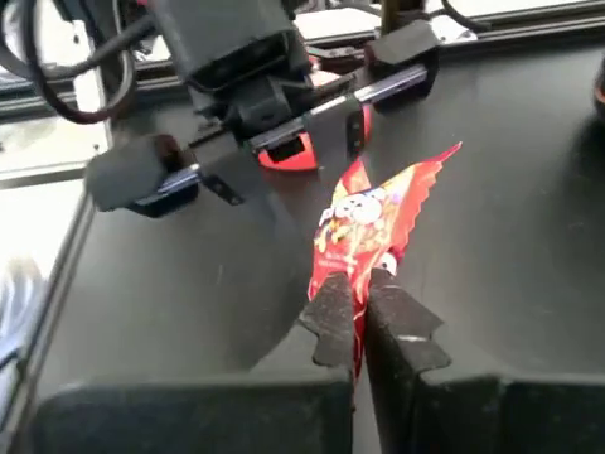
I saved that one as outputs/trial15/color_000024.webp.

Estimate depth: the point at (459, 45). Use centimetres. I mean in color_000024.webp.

49.4

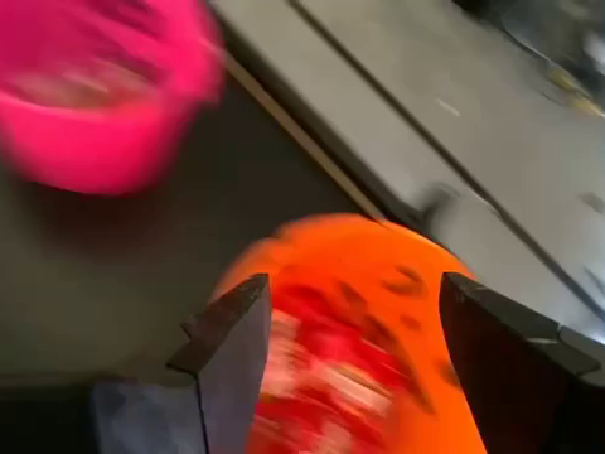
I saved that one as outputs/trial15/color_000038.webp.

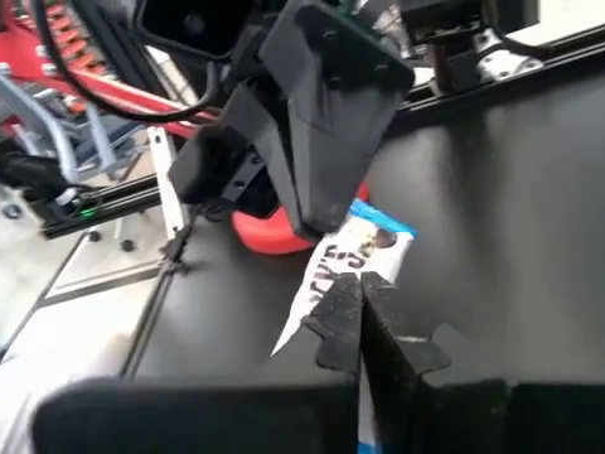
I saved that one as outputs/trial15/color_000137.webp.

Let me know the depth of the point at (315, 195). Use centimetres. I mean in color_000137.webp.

12.9

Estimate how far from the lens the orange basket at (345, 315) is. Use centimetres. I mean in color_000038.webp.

29.5

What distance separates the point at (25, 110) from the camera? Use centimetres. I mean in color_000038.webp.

21.9

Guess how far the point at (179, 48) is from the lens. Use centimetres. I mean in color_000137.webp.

17.8

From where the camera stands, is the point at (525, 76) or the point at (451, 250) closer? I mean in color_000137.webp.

point at (451, 250)

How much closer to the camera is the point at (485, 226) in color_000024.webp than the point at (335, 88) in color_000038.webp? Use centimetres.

139.0

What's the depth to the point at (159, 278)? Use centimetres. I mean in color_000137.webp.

44.8

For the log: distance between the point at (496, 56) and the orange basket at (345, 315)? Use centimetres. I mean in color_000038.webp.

259.7

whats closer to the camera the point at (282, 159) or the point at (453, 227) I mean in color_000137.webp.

point at (282, 159)

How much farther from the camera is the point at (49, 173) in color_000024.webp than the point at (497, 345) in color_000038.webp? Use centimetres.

37.7

